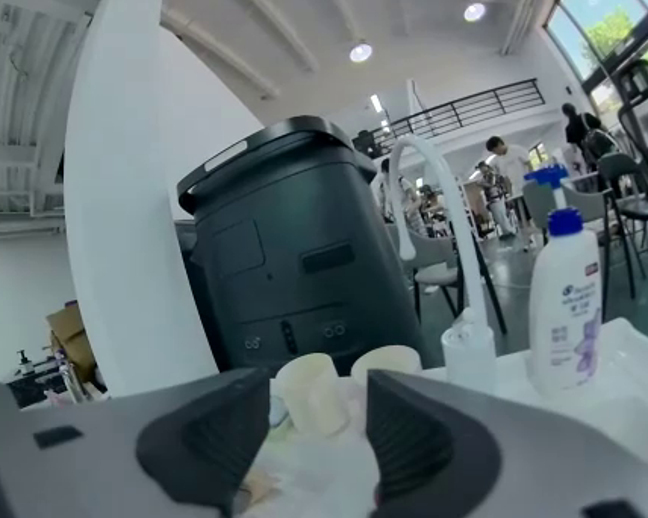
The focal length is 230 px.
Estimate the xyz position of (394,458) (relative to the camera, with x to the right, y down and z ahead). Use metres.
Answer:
(0.031, 0.088, 0.080)

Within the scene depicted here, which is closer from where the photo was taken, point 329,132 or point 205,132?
point 329,132

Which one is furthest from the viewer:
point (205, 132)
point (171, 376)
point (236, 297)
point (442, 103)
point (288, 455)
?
point (442, 103)

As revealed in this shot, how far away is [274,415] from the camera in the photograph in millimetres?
312

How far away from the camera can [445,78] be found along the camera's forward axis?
167.03 inches

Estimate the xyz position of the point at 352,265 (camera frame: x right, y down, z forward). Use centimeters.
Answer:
(6.1, 1.5, 49.6)

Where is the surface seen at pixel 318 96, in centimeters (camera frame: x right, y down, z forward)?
(-12.5, -415.2, 506.7)

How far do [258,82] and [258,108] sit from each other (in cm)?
70.6

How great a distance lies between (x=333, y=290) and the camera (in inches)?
19.75

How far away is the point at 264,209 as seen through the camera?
52.6 centimetres

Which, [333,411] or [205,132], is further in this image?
[205,132]

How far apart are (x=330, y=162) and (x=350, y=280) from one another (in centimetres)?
27.7

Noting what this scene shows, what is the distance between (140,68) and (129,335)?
78.8 cm

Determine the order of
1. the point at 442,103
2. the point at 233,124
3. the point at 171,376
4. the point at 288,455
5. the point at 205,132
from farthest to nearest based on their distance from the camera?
the point at 442,103 → the point at 233,124 → the point at 205,132 → the point at 171,376 → the point at 288,455

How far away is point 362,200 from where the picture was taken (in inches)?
20.85

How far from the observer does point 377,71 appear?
14.790 feet

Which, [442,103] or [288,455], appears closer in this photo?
[288,455]

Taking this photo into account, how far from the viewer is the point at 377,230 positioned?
1.751 feet

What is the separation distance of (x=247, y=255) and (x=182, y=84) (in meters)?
2.305

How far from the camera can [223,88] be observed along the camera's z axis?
2246 millimetres

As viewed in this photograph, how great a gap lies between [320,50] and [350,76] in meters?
0.961

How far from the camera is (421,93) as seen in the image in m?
4.616

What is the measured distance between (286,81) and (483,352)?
683.0cm
